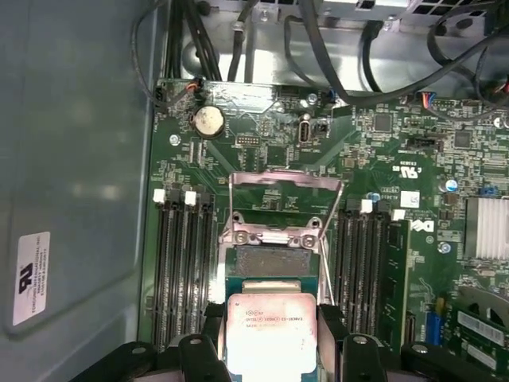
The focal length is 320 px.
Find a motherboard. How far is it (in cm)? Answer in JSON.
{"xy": [410, 167], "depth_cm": 22.4}
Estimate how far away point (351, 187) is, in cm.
22.4
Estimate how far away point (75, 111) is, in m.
0.127
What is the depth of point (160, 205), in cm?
21.0
